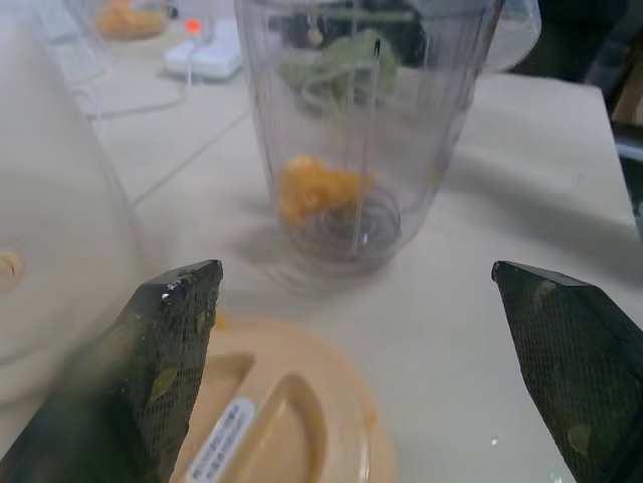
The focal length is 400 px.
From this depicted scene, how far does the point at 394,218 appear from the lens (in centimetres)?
23.0

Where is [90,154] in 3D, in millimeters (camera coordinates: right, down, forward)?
(-105, -40, 182)

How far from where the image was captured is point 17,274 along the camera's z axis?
15.9cm

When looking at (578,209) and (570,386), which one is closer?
(570,386)

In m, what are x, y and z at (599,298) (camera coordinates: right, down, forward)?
(0.050, 0.010, 0.069)

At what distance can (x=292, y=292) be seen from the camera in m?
0.253

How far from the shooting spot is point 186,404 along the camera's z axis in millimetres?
77

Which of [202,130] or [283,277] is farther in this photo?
[202,130]

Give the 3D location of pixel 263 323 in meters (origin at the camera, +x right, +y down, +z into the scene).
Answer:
(-0.029, 0.043, 0.207)

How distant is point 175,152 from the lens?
0.370 metres

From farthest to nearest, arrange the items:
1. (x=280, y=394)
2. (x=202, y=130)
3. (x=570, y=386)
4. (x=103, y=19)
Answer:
(x=103, y=19) → (x=202, y=130) → (x=280, y=394) → (x=570, y=386)

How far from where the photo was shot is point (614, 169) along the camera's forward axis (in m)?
0.374

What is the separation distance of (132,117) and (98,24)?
287 millimetres

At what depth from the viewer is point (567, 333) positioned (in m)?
0.072

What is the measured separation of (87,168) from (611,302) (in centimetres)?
19.4

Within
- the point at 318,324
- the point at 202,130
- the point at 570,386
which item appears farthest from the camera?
the point at 202,130

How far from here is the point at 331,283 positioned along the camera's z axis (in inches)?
10.20

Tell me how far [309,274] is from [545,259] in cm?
16.6

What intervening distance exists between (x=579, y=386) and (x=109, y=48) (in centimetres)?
69.3

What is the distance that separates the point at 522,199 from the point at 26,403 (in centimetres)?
36.3

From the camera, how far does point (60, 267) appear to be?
171mm
